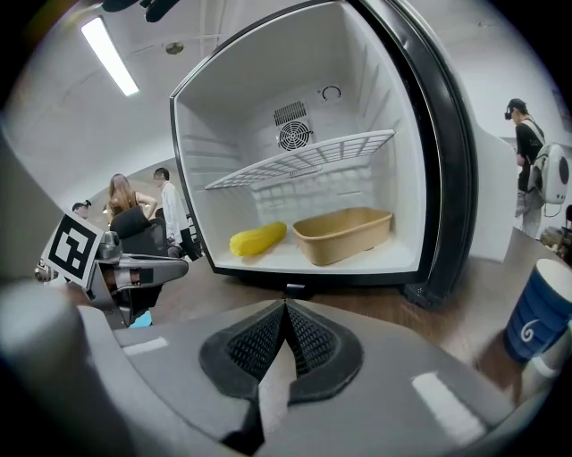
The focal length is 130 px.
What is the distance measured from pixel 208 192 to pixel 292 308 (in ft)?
0.996

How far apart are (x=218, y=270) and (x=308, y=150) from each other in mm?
310

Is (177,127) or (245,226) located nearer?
(177,127)

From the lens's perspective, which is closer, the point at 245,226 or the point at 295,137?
the point at 295,137

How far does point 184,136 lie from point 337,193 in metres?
0.391

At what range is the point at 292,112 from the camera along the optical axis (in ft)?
0.976

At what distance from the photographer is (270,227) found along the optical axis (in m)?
0.314

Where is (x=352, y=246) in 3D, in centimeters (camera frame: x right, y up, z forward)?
(9.5, -2.4, 18.1)

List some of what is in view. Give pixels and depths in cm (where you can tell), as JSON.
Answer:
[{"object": "tan tray", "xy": [344, 235], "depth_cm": 17.0}, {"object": "yellow corn cob", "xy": [258, 238], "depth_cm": 27.2}, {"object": "fridge door", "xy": [447, 178]}]

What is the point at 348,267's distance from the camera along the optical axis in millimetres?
176

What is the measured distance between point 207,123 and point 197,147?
8.5cm

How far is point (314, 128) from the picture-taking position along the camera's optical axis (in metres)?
0.295

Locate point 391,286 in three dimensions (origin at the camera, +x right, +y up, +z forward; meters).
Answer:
(0.169, -0.090, 0.175)

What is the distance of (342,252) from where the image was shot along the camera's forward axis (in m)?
0.182

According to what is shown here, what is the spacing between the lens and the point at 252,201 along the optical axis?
0.425 metres

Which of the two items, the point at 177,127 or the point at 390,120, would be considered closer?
the point at 390,120

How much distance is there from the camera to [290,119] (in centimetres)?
30.7

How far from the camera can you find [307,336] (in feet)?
0.241
